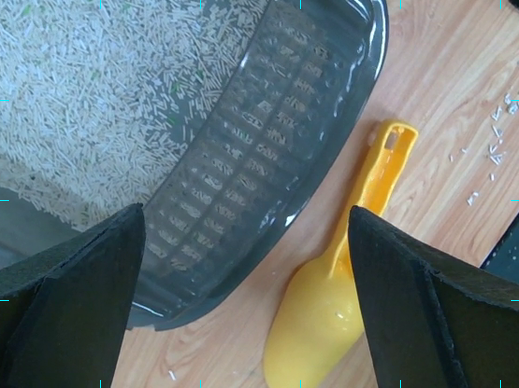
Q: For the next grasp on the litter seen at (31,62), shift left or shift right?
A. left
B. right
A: A
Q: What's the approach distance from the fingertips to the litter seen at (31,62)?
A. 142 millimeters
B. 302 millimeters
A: A
